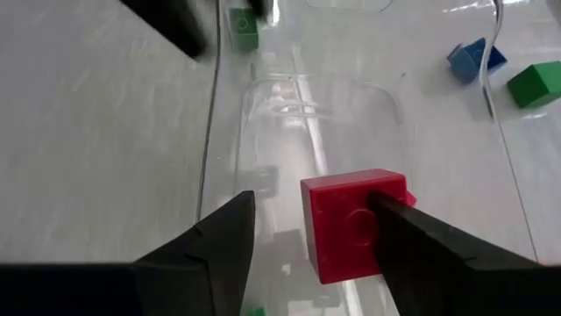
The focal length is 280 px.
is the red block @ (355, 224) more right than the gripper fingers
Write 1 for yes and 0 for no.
1
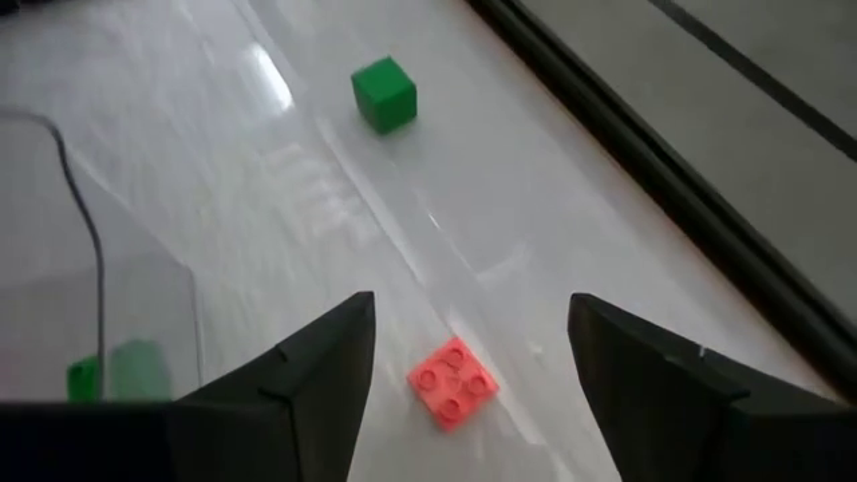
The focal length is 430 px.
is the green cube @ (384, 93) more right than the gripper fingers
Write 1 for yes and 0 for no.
0
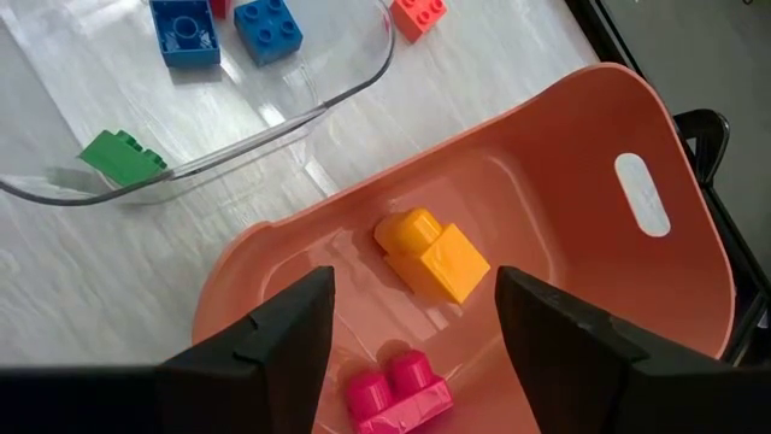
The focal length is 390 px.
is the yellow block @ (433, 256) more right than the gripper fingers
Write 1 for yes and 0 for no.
1
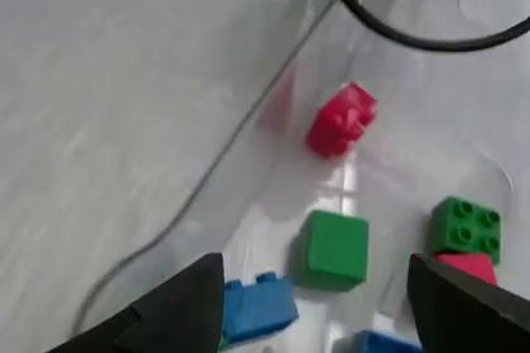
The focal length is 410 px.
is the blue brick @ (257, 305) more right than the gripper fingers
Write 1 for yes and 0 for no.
0
